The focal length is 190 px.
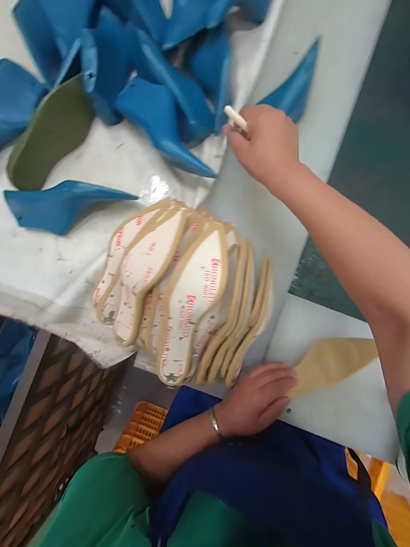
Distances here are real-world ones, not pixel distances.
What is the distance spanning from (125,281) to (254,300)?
211mm

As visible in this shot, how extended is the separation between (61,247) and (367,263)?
519 millimetres

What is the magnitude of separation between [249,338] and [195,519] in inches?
8.43

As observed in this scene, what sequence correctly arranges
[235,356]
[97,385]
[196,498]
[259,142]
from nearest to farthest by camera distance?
[196,498] → [259,142] → [235,356] → [97,385]

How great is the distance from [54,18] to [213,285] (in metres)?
0.589

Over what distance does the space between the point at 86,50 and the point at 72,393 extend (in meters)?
0.868

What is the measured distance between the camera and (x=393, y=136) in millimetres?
445

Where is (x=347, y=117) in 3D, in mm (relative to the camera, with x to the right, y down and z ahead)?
(304, -333, 415)

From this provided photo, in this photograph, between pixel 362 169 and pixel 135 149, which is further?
pixel 362 169

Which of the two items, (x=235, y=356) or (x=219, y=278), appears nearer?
(x=219, y=278)

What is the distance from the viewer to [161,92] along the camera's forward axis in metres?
0.352

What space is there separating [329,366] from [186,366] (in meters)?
0.281

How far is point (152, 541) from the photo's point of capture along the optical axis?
0.559ft

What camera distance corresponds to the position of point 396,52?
0.495 meters

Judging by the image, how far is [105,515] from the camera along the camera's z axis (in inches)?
8.01

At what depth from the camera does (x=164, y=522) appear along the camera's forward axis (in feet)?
0.596

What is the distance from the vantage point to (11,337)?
0.964m

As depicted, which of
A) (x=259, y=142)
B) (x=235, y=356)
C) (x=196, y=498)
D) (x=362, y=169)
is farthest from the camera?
(x=362, y=169)

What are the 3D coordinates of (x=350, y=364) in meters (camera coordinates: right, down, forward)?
(0.270, 0.168, 0.360)

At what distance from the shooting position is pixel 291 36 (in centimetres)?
42.6

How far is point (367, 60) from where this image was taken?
0.419m

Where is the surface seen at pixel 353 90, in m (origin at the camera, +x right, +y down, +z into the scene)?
(0.318, -0.392, 0.417)

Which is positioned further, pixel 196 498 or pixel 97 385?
pixel 97 385
